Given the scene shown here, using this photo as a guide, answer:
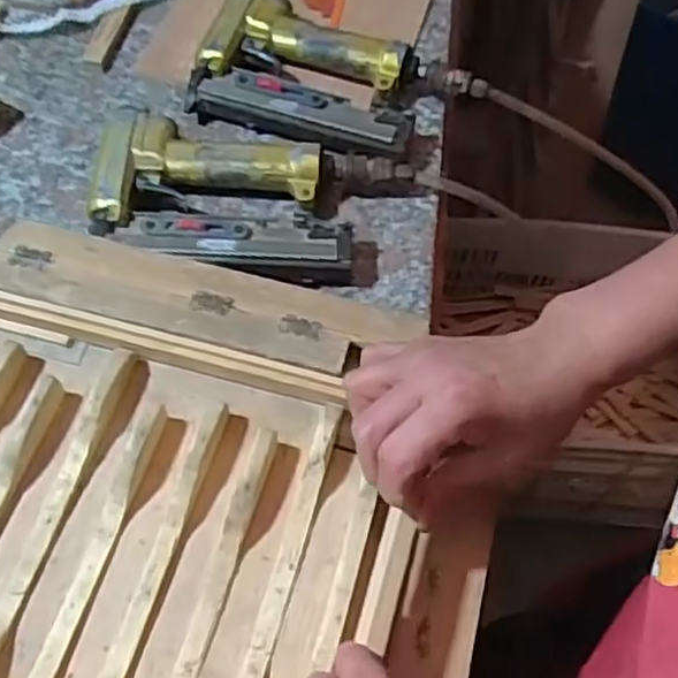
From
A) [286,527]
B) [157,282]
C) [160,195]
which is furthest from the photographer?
[160,195]

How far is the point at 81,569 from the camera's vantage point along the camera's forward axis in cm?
39.6

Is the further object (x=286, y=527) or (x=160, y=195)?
(x=160, y=195)

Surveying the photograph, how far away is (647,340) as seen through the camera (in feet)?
1.271

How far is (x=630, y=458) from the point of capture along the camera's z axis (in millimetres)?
1126

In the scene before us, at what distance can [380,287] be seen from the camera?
0.567 metres

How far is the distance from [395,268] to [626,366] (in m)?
0.225

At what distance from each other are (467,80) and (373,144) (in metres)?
0.108

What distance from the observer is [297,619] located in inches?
15.36

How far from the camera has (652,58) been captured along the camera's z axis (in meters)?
1.172

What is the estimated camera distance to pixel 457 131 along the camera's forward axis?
3.663 ft

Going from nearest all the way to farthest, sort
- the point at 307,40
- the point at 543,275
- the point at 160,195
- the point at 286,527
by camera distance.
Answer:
the point at 286,527 → the point at 160,195 → the point at 307,40 → the point at 543,275

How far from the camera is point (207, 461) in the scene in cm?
42.0

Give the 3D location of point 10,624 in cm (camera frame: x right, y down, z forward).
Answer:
(-16.4, 14.3, 37.5)

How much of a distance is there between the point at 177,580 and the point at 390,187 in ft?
1.131

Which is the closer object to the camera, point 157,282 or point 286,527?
point 286,527

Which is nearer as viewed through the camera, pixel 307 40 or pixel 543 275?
pixel 307 40

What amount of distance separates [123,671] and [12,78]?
51.6 cm

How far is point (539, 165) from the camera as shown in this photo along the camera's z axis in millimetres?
1218

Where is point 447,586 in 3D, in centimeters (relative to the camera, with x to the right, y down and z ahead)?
(6.0, 13.7, 41.7)

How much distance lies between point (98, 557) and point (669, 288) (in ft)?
1.067

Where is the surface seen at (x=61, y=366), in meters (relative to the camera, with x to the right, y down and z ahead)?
(-0.169, 0.017, 0.468)

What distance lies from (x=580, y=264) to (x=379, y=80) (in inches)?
33.14
